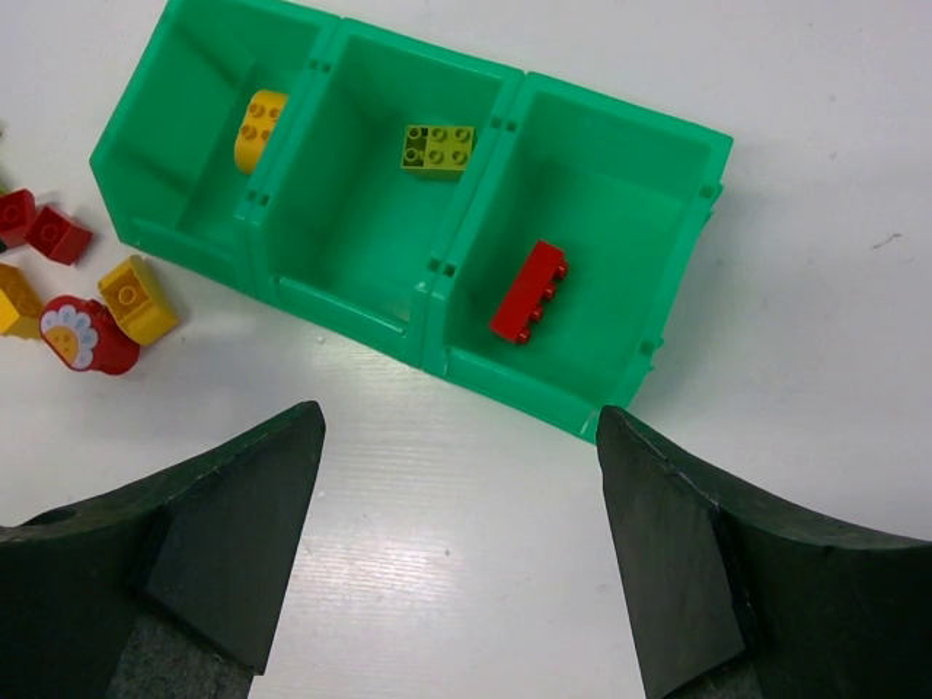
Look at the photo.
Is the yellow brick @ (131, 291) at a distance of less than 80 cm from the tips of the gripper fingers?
Yes.

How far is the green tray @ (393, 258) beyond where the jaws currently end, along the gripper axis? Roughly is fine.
Roughly 22 cm.

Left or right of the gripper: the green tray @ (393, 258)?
My answer: left.

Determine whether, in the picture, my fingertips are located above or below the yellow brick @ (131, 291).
In the picture, the fingertips are below the yellow brick @ (131, 291).

